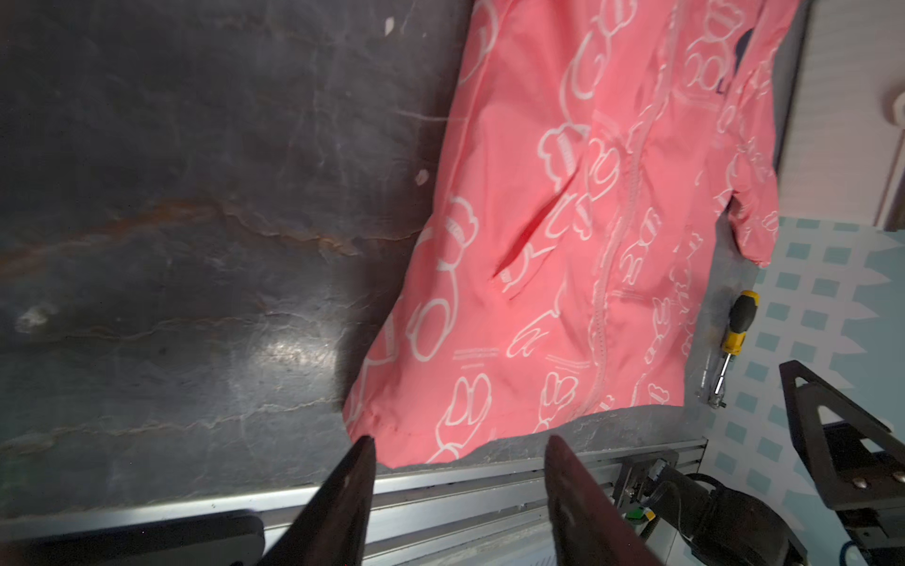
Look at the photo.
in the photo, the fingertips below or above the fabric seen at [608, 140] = below
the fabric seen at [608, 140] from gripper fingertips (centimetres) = 21.8
